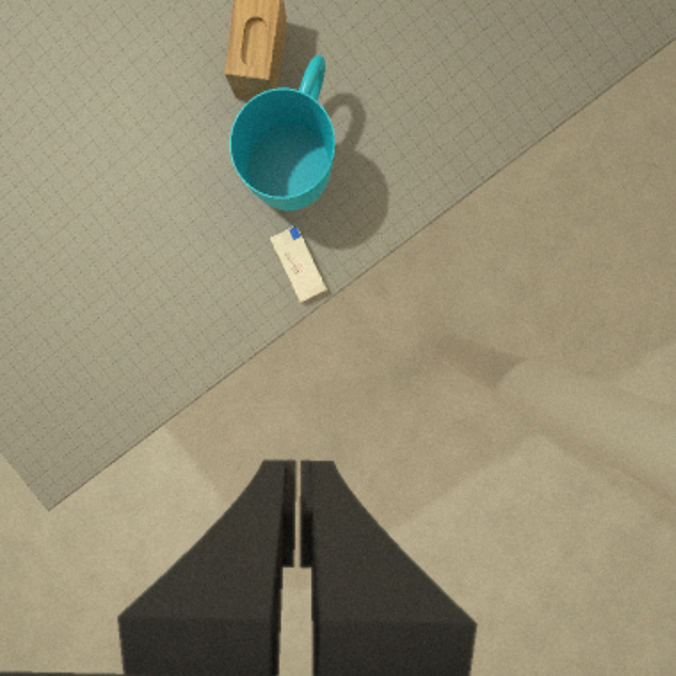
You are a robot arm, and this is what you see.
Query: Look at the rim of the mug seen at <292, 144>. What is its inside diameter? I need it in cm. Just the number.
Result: 8
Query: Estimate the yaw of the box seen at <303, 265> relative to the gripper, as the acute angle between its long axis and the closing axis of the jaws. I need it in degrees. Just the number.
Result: 64
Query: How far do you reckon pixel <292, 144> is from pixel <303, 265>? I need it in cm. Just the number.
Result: 11
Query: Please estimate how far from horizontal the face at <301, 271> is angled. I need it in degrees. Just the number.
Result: 0
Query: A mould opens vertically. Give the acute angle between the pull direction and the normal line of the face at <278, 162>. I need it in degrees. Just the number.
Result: 0
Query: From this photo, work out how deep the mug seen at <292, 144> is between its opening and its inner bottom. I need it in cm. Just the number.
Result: 7
